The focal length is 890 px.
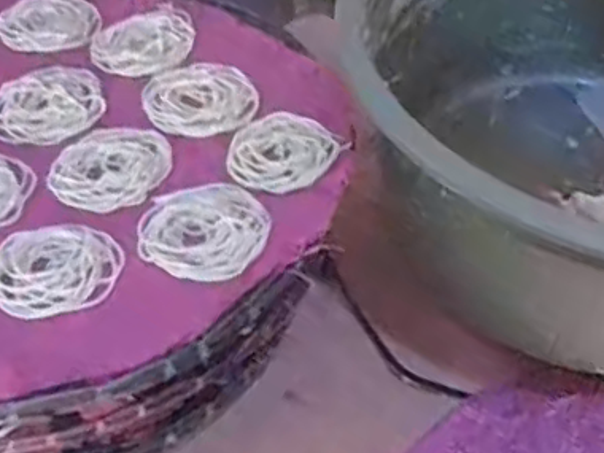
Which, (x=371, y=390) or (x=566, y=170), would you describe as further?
(x=566, y=170)

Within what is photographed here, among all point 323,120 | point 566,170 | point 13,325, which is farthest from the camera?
point 566,170

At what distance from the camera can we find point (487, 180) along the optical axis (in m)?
0.520

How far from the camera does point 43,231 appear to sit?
0.522 meters

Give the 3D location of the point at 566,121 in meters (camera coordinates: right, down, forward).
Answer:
(0.235, -0.093, 0.780)

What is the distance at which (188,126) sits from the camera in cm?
59.4

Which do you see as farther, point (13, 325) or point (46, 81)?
point (46, 81)

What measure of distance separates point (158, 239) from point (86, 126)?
133 millimetres

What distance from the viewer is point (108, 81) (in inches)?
24.89

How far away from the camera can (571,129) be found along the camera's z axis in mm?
772

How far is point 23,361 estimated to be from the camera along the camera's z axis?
451 millimetres

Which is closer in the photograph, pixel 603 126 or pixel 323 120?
pixel 323 120

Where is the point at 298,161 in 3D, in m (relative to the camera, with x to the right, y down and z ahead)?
(-0.002, -0.041, 0.565)

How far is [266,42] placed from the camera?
0.661 m

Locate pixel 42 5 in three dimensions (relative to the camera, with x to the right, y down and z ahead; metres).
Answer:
(-0.193, -0.165, 0.681)

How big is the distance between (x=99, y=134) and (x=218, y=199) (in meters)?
0.103

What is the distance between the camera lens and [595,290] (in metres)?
0.575

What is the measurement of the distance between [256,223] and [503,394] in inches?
7.98

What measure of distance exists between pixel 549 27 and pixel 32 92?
45.7cm

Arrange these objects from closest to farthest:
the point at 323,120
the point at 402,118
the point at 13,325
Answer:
1. the point at 13,325
2. the point at 402,118
3. the point at 323,120

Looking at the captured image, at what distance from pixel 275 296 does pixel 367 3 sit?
24.4 cm

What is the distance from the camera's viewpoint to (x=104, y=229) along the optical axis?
1.726 feet

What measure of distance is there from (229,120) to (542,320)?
251 millimetres
